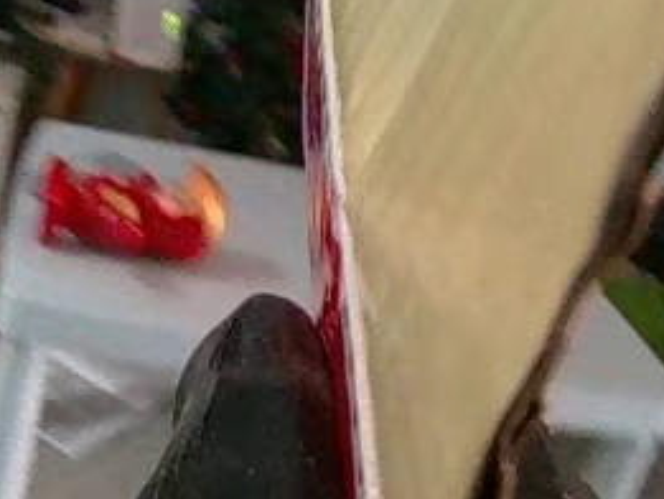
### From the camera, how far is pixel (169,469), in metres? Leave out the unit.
0.070

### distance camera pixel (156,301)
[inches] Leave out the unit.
36.7

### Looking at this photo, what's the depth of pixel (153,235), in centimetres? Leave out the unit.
97.3

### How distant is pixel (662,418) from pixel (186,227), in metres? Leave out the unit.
0.500

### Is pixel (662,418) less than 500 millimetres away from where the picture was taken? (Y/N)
N

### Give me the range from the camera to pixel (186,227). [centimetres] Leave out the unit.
97.8

